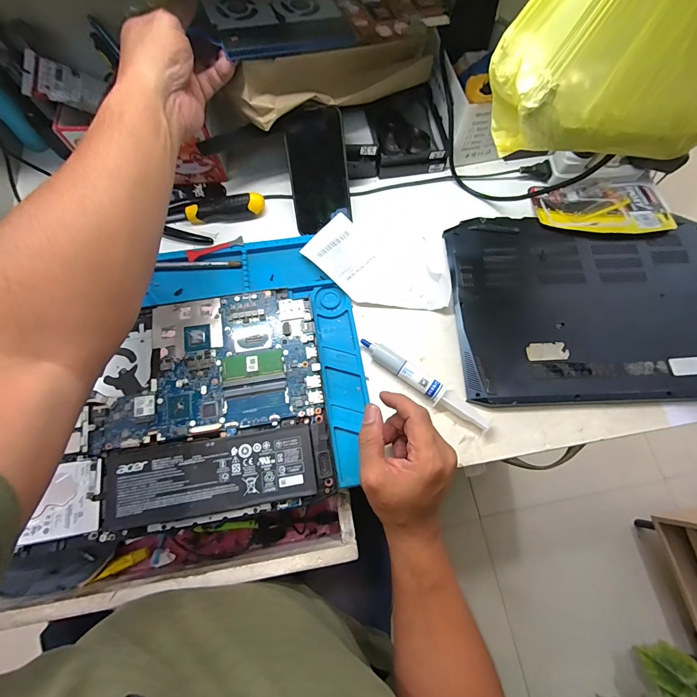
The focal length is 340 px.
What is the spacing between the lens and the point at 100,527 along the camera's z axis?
341mm

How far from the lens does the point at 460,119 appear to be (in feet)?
1.483

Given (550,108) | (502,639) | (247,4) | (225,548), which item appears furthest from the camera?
(502,639)

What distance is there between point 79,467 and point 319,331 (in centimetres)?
29.0

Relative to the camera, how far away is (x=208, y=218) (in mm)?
466

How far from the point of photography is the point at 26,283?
8.93 inches

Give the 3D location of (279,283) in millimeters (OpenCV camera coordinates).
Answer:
(-90, -84, 445)

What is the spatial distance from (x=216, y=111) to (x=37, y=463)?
0.430 metres

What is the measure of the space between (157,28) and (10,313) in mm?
273

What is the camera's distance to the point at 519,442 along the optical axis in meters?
0.386

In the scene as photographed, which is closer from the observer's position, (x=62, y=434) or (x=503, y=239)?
(x=62, y=434)

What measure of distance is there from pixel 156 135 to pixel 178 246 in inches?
7.26

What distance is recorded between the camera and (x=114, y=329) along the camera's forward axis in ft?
0.938

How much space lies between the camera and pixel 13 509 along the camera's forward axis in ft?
0.639

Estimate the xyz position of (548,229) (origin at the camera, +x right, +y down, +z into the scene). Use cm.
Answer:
(27.0, -16.1, 46.4)

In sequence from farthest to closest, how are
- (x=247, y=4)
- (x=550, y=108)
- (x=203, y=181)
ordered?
(x=203, y=181), (x=247, y=4), (x=550, y=108)

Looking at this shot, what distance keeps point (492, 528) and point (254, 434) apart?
3.050 feet

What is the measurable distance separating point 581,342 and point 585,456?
93.1cm

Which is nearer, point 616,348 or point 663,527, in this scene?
point 616,348

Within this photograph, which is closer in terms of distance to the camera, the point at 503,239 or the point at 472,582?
the point at 503,239

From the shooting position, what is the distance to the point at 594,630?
946 mm

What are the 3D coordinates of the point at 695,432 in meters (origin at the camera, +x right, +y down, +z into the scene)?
(1.110, 0.270, 1.097)

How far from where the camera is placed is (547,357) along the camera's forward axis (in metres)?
0.402
